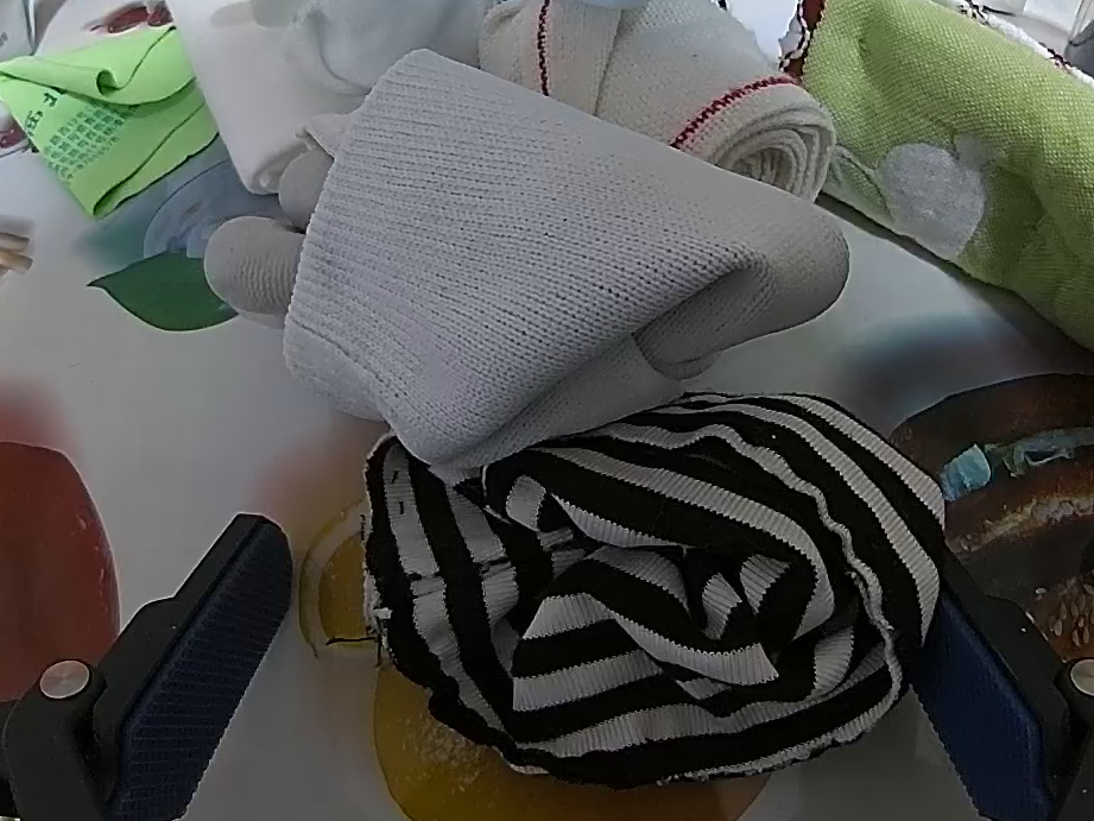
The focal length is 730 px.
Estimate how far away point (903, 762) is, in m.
0.09
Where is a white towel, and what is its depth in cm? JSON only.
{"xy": [681, 71], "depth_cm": 12.0}
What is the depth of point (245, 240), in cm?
10.3
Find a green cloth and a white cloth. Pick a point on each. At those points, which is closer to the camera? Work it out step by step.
Green cloth: at (984, 152), depth ~ 11.6 cm
White cloth: at (516, 270), depth ~ 8.4 cm
Compare the depths: 8.4 < 11.6
Closer: white cloth
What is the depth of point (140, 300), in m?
0.15
